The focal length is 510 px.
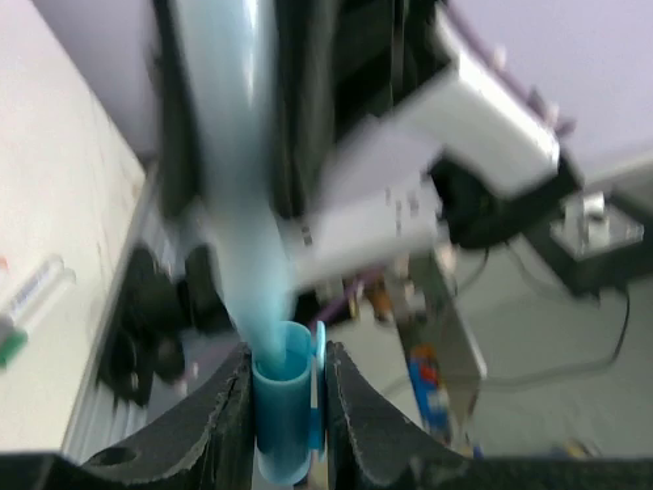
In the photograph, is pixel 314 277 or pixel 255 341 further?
pixel 314 277

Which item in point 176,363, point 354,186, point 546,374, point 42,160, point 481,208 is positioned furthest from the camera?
point 546,374

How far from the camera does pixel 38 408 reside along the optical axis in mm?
384

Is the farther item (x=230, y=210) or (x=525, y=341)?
(x=525, y=341)

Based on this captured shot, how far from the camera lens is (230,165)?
0.089 m

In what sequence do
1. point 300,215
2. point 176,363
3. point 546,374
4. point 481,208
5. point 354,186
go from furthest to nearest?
point 546,374
point 354,186
point 176,363
point 481,208
point 300,215

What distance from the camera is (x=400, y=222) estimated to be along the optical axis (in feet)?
1.539

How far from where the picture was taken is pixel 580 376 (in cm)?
284.6

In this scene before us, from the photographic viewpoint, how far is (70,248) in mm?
494

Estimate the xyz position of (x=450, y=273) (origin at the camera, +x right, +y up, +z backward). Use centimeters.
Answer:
(23.5, -5.4, -96.8)

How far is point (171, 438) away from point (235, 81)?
0.058 m

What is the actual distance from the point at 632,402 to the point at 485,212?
2.813 meters

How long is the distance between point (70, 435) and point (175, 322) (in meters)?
0.145

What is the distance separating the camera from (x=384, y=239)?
0.473 m

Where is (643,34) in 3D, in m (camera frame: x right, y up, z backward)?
(0.459, 0.305, -0.740)

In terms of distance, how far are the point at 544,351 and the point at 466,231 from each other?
293.9cm

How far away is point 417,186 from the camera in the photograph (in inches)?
18.67

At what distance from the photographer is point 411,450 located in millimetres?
75

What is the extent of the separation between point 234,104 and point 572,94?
827 mm

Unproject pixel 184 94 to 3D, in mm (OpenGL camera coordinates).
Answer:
(-23, 25, -85)

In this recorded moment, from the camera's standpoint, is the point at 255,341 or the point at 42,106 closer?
the point at 255,341

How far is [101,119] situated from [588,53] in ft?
2.234

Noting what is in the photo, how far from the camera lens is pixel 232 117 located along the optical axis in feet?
0.283
